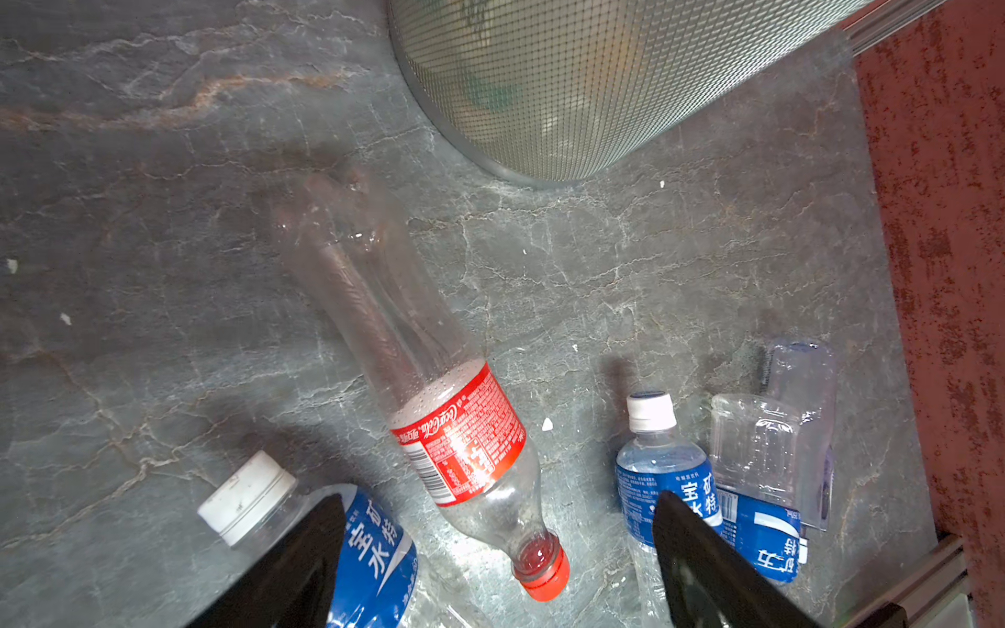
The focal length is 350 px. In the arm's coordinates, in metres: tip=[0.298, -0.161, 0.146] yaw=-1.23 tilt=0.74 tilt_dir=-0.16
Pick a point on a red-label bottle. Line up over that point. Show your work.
Red-label bottle: pixel (457, 435)
Spot straight below the gripper: (424, 453)
Error right in the image ≈ 0.013 m
Error up in the image ≈ 0.008 m
Image right, in the arm's axes = (cos(yaw), sin(yaw)) = (cos(-1.23), sin(-1.23)) = (0.334, -0.942)
Image up, in the arm's axes = (-sin(yaw), cos(yaw)) = (0.942, 0.334)
Move = error right × image right + error up × image up = 0.013 × (0.334, -0.942) + 0.008 × (0.942, 0.334) = (0.012, -0.010) m
New position = tip + move = (0.298, -0.161) + (0.012, -0.010) = (0.310, -0.171) m
Distance to move = √(0.012² + (-0.010)²) = 0.016 m
Lined up before the move (within 0.02 m)? 0.016 < 0.02, so yes
